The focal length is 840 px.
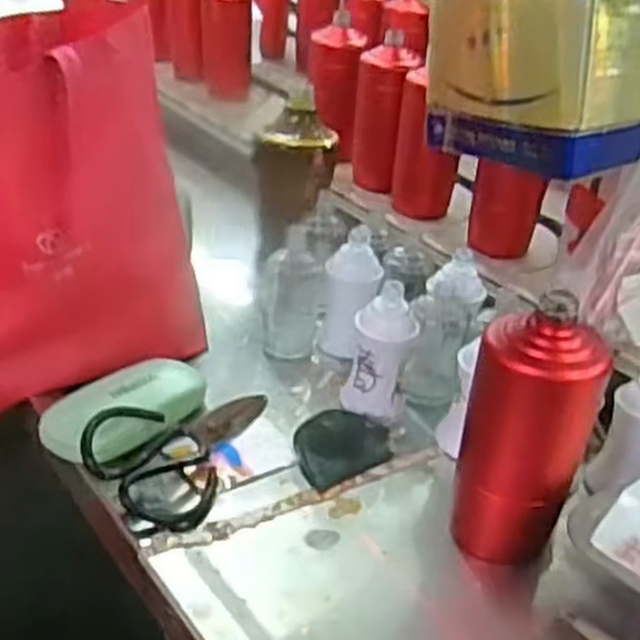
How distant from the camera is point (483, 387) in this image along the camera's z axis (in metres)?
0.554

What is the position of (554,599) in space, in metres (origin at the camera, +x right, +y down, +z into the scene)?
(0.164, 0.196, 0.572)

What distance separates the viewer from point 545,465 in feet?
1.833

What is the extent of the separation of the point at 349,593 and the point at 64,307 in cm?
32.9

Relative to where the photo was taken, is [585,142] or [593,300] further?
[593,300]

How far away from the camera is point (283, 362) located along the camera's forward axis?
81.6cm

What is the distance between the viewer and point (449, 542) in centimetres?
61.2

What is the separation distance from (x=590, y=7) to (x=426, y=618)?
38.3 centimetres

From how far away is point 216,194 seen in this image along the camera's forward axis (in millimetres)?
1411

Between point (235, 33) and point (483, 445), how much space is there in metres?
1.042

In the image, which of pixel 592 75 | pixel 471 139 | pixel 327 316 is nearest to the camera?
pixel 592 75

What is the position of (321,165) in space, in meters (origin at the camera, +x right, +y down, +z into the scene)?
(0.001, -0.158, 0.908)

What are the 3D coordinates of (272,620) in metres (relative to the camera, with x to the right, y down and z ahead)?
(-0.031, 0.193, 0.524)

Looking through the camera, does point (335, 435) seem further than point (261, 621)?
Yes

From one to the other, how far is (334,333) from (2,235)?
0.317 m

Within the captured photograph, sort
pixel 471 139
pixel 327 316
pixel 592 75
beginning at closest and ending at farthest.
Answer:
pixel 592 75 → pixel 471 139 → pixel 327 316

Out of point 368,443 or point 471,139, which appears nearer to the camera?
point 471,139

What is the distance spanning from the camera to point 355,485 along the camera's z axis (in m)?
0.658

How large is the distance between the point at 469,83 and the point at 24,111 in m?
0.316

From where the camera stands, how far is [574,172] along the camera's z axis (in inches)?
20.58

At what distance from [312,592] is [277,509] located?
8.2 cm

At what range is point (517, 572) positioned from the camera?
1.930 feet

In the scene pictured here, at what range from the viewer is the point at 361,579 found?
575 millimetres
